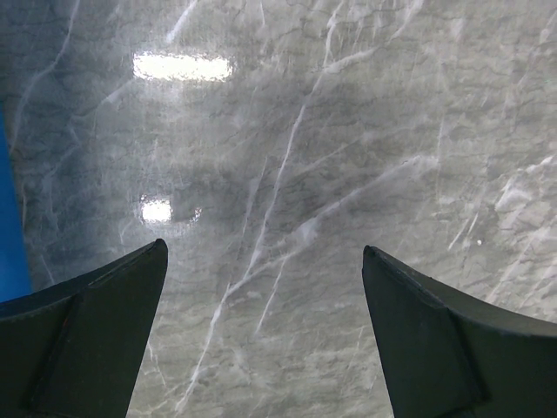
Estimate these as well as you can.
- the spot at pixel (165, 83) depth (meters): 0.18
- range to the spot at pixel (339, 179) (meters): 0.21
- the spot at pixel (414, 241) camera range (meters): 0.23
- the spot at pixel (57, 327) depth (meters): 0.08
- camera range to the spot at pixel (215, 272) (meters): 0.22
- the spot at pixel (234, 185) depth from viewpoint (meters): 0.20
